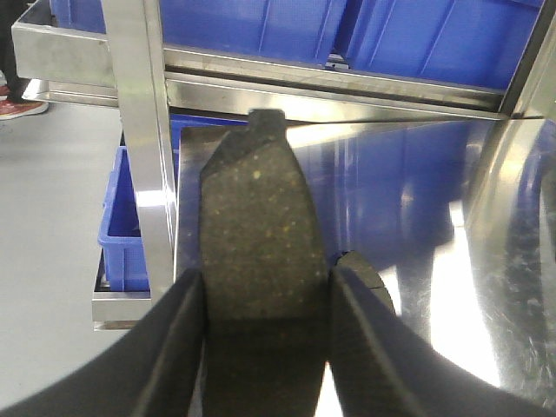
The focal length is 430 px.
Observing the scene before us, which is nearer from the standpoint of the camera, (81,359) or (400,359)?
(400,359)

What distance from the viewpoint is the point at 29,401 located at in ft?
0.206

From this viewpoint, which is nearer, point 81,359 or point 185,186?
point 185,186

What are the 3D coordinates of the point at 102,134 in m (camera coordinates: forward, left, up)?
(2.125, 0.813, 0.278)

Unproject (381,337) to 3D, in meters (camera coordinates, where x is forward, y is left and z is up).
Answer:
(0.083, -0.022, -0.028)

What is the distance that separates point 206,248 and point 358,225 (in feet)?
1.231

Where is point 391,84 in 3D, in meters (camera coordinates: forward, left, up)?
(0.694, -0.202, 0.171)

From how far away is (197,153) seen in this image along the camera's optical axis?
56.7 cm

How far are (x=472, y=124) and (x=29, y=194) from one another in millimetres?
1661

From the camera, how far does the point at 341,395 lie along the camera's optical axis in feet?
0.327

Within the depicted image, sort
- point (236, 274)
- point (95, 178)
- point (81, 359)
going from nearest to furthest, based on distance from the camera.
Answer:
1. point (236, 274)
2. point (81, 359)
3. point (95, 178)

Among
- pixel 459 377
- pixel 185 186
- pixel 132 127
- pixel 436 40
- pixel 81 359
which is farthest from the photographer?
pixel 81 359

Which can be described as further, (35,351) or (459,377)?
(35,351)

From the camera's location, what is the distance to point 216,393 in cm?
11.4

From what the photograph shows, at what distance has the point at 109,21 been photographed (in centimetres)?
51.2

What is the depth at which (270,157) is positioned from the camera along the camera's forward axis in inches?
4.36

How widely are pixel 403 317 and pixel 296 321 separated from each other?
0.295 meters

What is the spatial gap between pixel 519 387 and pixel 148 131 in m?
0.513

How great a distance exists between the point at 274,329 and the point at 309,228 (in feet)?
0.090

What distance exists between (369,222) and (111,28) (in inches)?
14.99

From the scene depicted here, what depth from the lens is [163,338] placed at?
0.084 metres

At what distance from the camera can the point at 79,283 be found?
139.1cm

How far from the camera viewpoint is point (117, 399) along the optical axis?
63 mm
